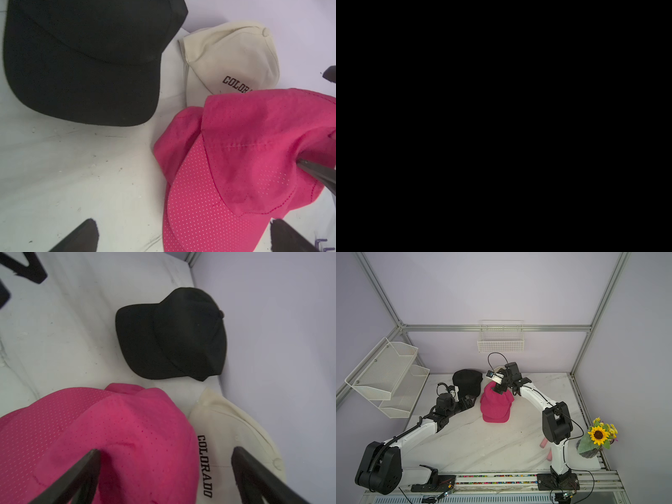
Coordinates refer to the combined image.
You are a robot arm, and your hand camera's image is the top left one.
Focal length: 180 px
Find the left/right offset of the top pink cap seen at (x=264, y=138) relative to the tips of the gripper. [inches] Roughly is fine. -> 3 inches right
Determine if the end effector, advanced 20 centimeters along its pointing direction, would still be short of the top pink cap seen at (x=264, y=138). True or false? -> false
